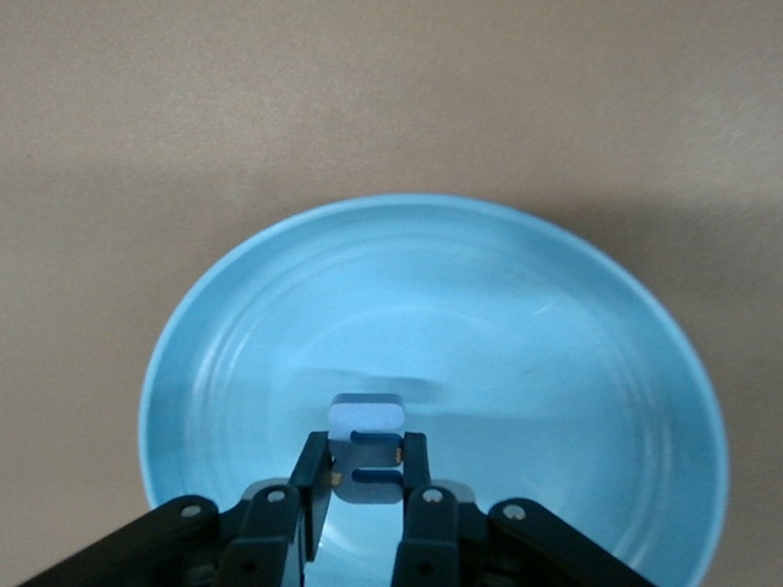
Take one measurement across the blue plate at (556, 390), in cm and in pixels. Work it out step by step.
True span ~ 17.7 cm
Edge pixels: (165, 328), (720, 416)
Apparent span = sqrt((720 - 165)**2 + (416 - 328)**2) = 562 px
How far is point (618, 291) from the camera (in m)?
0.140
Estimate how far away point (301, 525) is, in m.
0.115
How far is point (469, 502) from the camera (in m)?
0.130
